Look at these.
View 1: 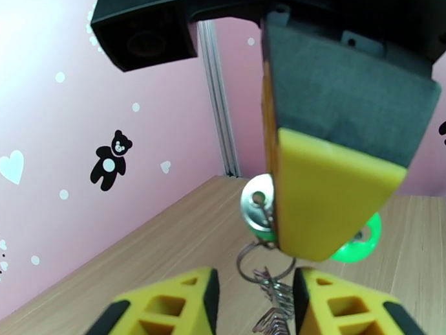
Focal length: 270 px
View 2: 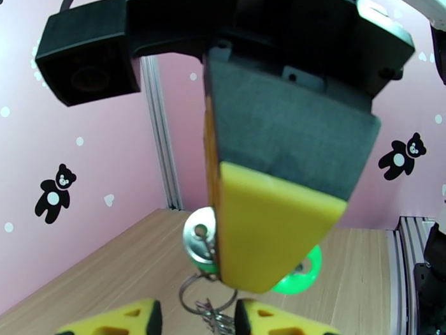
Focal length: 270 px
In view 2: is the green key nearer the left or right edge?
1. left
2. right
2
